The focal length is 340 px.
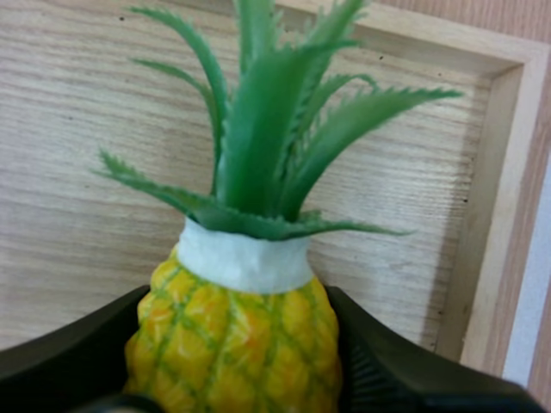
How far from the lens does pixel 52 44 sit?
115mm

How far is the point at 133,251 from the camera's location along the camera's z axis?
0.12 meters

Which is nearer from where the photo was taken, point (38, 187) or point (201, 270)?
point (201, 270)

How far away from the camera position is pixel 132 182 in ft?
0.39

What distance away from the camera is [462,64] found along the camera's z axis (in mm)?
117

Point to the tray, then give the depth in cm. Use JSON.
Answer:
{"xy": [504, 155], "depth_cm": 11.2}

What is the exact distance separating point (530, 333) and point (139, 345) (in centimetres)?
15.5

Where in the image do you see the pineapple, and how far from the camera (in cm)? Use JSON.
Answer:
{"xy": [233, 336], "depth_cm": 7.4}

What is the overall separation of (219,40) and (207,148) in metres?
0.04

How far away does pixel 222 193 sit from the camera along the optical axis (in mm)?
82

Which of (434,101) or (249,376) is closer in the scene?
(249,376)

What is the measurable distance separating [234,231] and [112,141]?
0.222ft

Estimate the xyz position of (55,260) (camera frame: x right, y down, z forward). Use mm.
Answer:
(-80, 18, 120)

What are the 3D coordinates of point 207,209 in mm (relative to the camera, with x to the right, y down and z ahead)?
(-17, 0, 81)

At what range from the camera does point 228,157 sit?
80 millimetres

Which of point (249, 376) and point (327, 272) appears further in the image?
point (327, 272)

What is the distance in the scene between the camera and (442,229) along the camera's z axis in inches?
5.00

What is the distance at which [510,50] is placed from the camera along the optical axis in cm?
10.9

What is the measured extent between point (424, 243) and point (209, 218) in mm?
86
